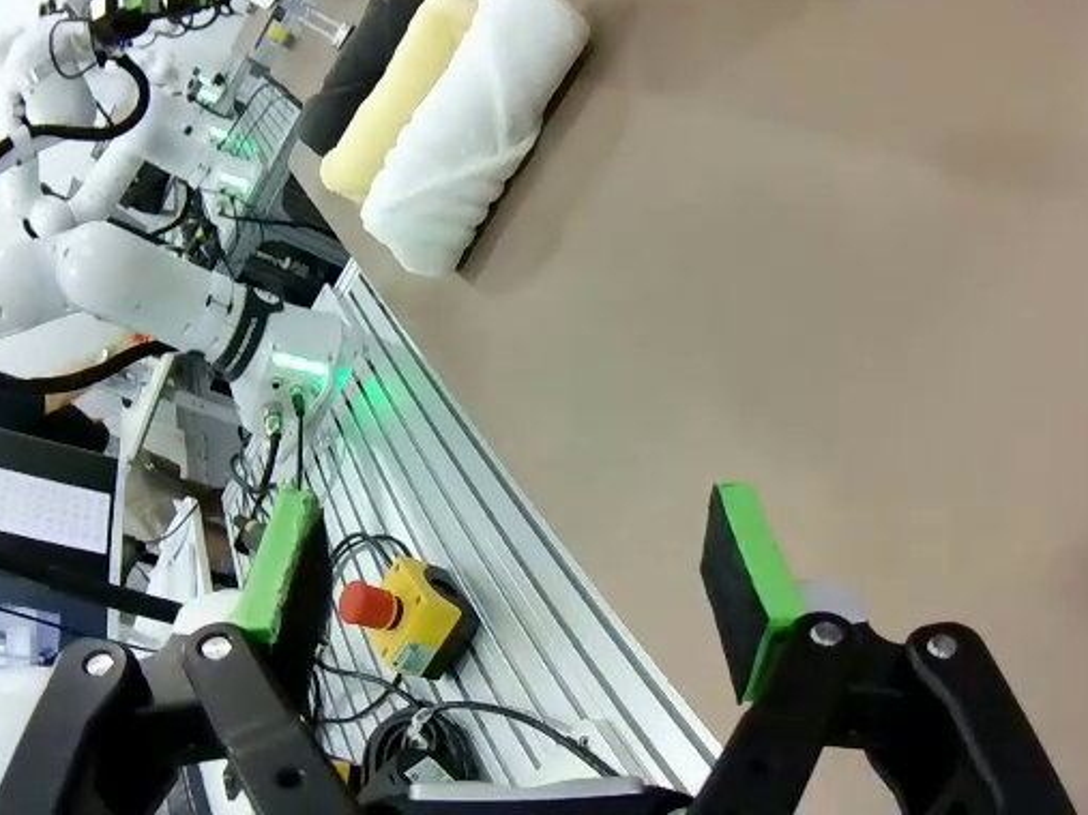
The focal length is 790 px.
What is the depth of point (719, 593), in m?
0.124
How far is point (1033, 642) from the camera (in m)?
0.195
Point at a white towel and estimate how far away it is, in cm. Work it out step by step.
Location: (471, 134)
Edges: (426, 98), (524, 155)
Apparent size = √((524 − 426)² + (155 − 98)²) = 113 px
Actual size ≈ 7.7 cm
Depth = focal length × actual size / apparent size = 790 × 7.7 / 113 = 53.8 cm
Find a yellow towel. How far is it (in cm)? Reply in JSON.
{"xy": [350, 166], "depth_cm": 65.4}
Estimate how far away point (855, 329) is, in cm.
29.5
